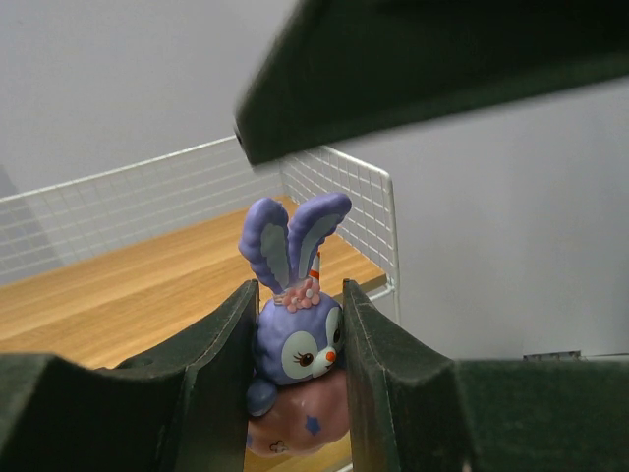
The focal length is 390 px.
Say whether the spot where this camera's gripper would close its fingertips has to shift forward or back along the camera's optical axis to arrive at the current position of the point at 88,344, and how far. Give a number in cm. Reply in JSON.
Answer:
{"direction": "forward", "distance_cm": 8.5}

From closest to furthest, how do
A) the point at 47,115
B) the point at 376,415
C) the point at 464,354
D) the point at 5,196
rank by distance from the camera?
the point at 376,415, the point at 47,115, the point at 5,196, the point at 464,354

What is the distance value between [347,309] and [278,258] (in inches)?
1.01

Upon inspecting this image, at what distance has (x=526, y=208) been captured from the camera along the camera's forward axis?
1.757ft

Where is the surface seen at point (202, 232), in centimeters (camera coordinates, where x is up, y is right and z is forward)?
(0.8, -10.5, 35.3)

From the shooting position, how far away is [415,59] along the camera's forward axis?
0.259 feet

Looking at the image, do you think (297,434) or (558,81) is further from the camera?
(297,434)

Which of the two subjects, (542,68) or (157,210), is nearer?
(542,68)

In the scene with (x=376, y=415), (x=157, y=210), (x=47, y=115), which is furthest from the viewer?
(x=47, y=115)

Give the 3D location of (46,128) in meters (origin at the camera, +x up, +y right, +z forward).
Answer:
(0.154, -0.372, 0.523)

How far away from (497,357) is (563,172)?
13.04 inches

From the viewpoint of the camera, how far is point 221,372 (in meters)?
0.087

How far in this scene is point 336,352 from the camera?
12.6 cm

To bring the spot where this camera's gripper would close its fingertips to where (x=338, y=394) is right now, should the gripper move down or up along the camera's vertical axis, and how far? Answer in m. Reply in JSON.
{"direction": "down", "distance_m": 0.031}

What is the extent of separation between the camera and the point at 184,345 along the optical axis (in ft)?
0.278

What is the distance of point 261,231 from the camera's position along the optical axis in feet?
0.325

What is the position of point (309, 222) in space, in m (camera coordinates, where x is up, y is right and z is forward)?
(0.005, -0.002, 0.117)

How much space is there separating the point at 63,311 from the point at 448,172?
1.496 feet

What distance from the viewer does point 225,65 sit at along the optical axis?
1.605 feet

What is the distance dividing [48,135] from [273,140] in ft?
1.893

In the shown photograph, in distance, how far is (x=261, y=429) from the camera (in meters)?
0.120

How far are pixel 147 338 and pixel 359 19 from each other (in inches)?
8.41

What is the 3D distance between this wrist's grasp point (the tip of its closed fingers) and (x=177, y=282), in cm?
16.4

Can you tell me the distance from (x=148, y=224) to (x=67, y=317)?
0.714ft

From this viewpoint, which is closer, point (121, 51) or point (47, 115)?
point (121, 51)

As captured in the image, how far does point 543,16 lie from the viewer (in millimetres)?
72

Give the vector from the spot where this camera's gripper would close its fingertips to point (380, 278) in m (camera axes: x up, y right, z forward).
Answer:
(-0.006, 0.047, 0.098)
